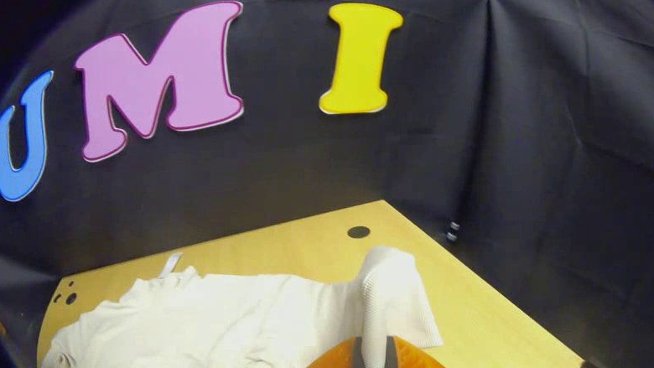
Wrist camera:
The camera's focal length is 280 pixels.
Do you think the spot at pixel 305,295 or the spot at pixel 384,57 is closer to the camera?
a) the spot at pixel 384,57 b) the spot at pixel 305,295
b
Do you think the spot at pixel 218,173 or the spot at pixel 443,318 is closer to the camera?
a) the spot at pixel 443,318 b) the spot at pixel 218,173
a
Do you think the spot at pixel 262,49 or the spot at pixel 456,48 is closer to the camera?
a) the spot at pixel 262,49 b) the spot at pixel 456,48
a
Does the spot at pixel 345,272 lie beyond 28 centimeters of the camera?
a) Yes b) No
a
